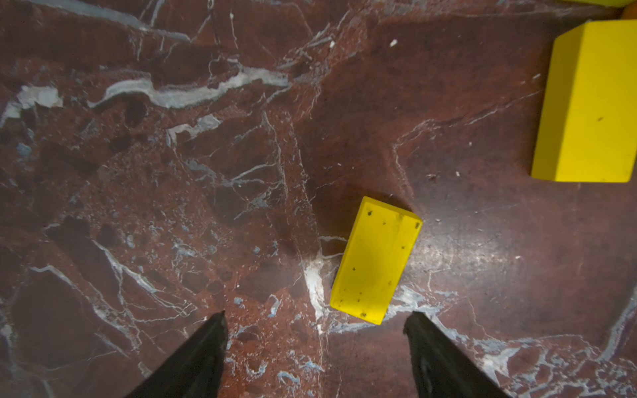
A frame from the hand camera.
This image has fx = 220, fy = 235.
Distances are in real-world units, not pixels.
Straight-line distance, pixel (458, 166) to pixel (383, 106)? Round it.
~5 cm

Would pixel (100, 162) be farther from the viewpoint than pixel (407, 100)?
yes

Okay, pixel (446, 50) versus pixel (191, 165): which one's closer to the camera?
pixel (446, 50)

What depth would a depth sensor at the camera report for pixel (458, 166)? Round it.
~12 cm

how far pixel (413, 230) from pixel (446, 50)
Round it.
~8 cm

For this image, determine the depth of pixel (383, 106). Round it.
~12 cm

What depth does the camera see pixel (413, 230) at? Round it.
~11 cm

